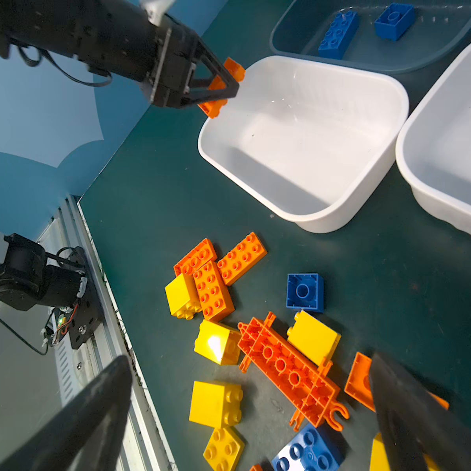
- Which side edge of the image does the small blue brick at (343,28) fail to be nearer to than the small yellow square plastic brick at (215,404), right or left?
A: left B: right
- A
- Starting your eye at the small yellow square plastic brick at (215,404) in the image and moving it to the small blue brick at (343,28), does your gaze move left or right?
A: right B: left
- A
- Does `assert z(the small blue brick at (343,28)) >= z(the small yellow square plastic brick at (215,404))` pass, with z the distance along the camera's optical axis?
A: no B: yes
- B
